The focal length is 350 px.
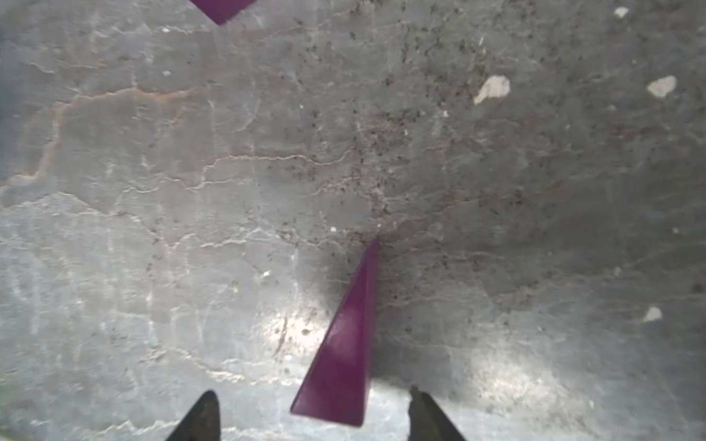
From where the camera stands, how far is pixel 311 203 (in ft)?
0.48

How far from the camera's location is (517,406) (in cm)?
13.8

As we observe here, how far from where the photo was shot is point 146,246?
15.8cm

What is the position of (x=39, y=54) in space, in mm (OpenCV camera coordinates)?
(-162, -80, 163)

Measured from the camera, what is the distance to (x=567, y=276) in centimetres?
13.3

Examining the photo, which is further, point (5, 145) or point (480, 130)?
point (5, 145)

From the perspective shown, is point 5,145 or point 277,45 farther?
point 5,145

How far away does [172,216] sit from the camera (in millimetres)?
156

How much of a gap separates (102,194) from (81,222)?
0.062 ft

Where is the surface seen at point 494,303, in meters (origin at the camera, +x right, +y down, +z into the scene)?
(0.052, 0.029, 0.137)

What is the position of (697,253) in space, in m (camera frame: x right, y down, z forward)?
(0.113, 0.010, 0.127)

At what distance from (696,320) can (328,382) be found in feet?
0.41

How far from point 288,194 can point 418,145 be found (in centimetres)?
5.6

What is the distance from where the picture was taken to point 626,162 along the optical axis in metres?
0.13

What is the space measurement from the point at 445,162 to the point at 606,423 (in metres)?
0.10

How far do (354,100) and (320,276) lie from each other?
6.9 centimetres

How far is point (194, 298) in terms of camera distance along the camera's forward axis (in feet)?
0.51

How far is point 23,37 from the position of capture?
164 mm

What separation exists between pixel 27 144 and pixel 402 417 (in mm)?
220

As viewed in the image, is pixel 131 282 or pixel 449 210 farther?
pixel 131 282

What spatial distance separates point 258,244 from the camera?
0.15 meters
